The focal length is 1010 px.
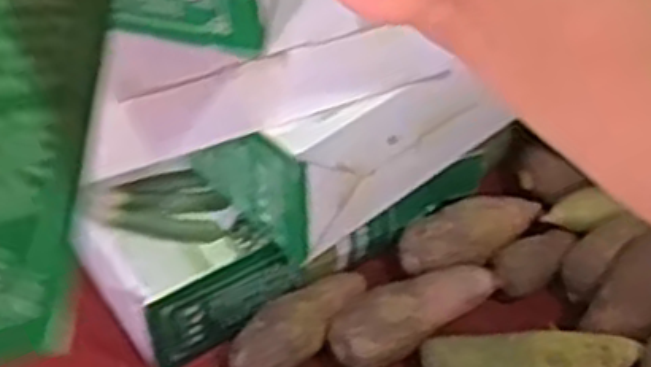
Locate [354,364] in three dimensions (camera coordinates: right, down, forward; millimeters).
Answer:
(28, 172, 966)

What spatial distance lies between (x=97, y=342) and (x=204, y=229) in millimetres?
201

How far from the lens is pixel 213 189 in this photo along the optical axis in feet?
3.250

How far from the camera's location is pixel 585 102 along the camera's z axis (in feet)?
0.924

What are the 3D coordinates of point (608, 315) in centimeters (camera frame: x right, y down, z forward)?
(27.5, 12.9, 96.0)

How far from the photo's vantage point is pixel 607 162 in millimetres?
303

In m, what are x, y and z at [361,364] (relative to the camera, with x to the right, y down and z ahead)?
(0.034, 0.172, 0.963)

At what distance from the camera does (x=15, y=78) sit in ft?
0.941

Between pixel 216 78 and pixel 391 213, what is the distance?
30.2 cm

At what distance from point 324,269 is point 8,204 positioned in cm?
70.4

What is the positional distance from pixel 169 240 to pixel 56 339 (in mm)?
573

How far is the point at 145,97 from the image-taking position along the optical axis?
76.1 cm

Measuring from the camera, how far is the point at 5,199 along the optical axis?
0.304 metres

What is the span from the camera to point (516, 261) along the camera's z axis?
39.33 inches

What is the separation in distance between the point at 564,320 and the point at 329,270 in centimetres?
24.3

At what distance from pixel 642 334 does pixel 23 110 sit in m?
0.742

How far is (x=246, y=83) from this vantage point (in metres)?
0.780

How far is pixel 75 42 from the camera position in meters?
0.310
